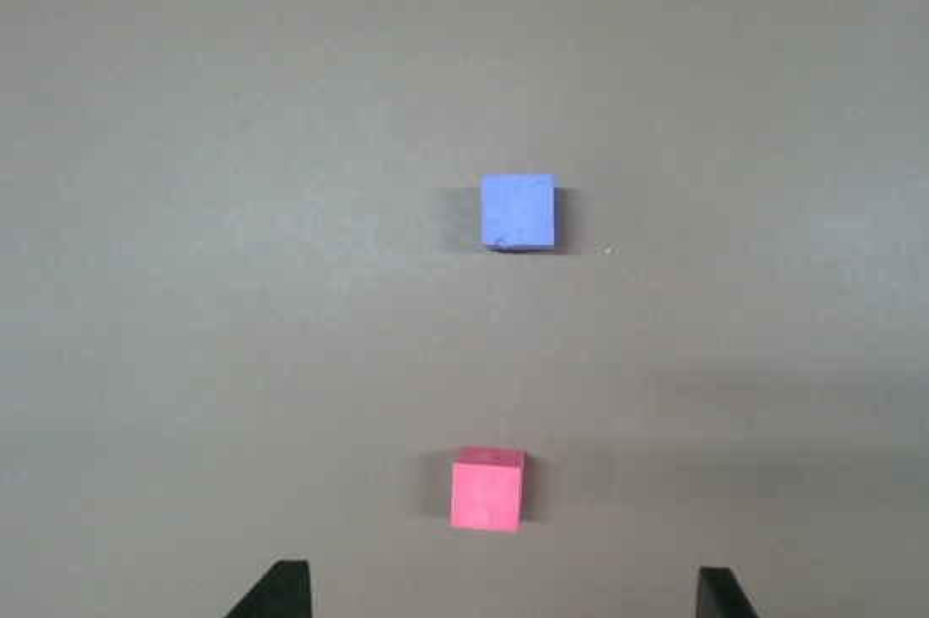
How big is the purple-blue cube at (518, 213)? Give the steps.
Actual size ≈ 6.2 cm
Opposite edges: (518, 174), (518, 249)
Size in the image = 249 - 174 = 75 px
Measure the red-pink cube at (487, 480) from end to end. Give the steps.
Actual size ≈ 7.3 cm
Opposite edges: (483, 529), (490, 449)
Size in the image = sqrt((490 - 483)^2 + (529 - 449)^2) = 80 px
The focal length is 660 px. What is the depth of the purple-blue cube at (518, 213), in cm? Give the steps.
Distance = focal length * actual size / size in the image = 660 * 6.2 / 75 = 54.6 cm
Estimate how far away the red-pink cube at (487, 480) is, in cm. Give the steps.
Distance = focal length * actual size / size in the image = 660 * 7.3 / 80 = 60.2 cm
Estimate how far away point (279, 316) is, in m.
0.62
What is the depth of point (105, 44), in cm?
59.8
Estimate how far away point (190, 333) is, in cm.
62.5
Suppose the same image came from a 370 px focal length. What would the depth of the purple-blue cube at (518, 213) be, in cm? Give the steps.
Distance = focal length * actual size / size in the image = 370 * 6.2 / 75 = 30.6 cm
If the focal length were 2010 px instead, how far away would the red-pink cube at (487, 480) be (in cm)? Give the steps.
Distance = focal length * actual size / size in the image = 2010 * 7.3 / 80 = 183.4 cm
